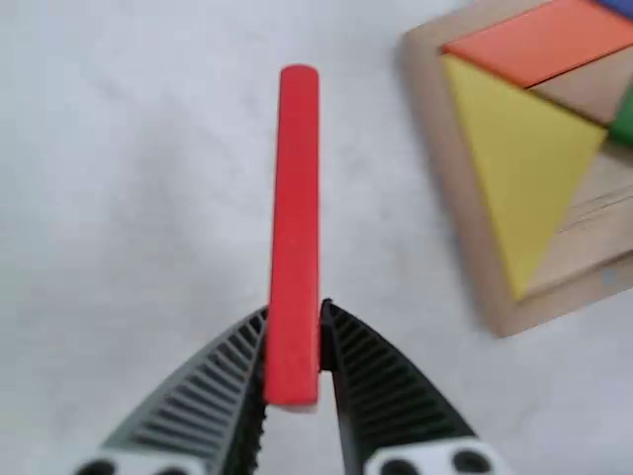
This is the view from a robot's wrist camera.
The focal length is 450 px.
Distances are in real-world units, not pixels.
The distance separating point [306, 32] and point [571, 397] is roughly 17 cm.
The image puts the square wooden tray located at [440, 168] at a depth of 16 cm.
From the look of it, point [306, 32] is 16 cm from the camera.
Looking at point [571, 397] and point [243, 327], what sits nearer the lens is point [243, 327].
